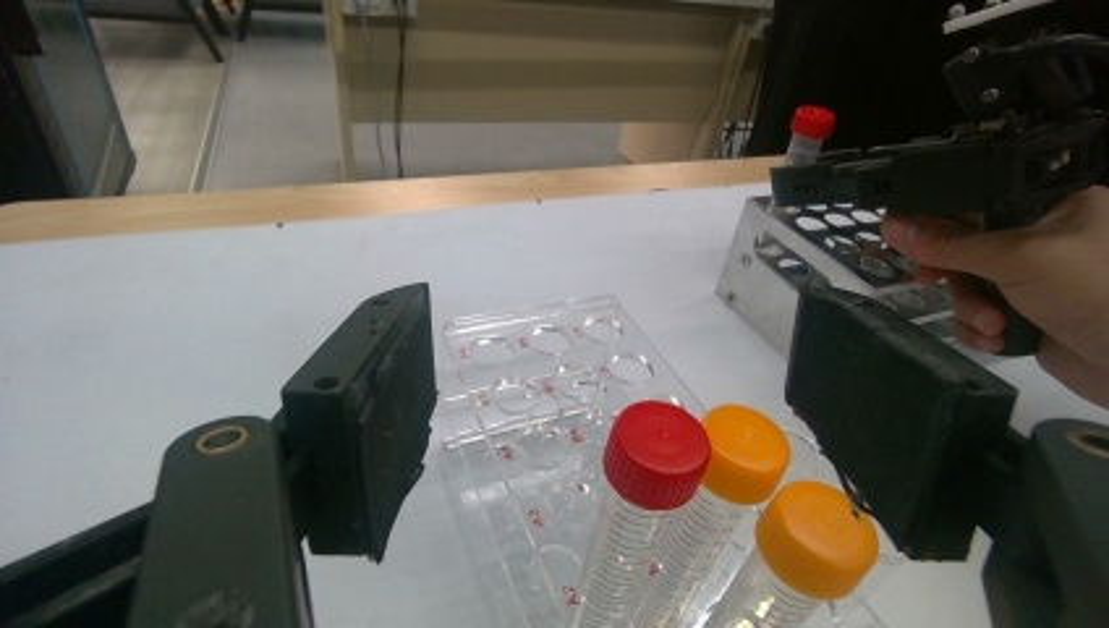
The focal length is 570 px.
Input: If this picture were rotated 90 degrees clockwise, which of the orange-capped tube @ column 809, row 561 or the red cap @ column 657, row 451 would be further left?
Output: the orange-capped tube
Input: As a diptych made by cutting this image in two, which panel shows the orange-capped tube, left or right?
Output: right
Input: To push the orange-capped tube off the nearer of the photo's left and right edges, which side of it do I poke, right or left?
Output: left
